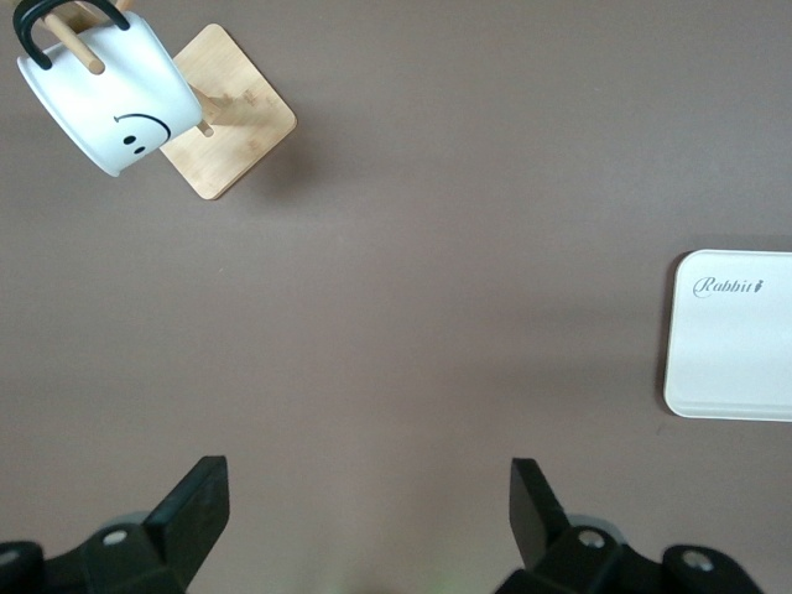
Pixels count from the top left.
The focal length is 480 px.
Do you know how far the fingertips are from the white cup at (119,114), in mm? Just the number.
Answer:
318
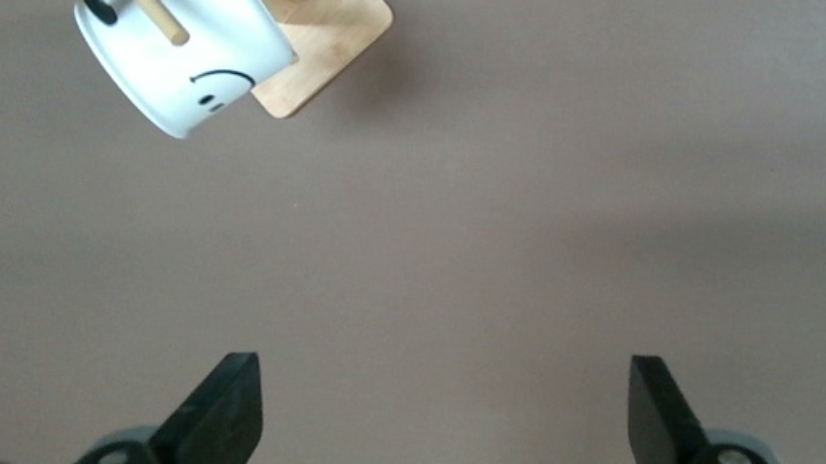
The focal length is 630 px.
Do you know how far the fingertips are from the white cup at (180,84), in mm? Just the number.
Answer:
261
